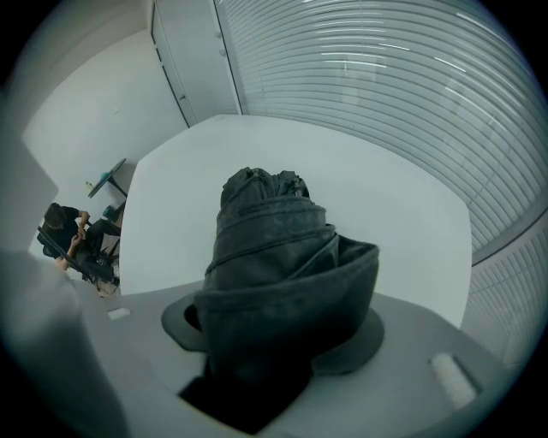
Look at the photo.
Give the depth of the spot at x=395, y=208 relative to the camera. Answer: Roughly 18.1 cm
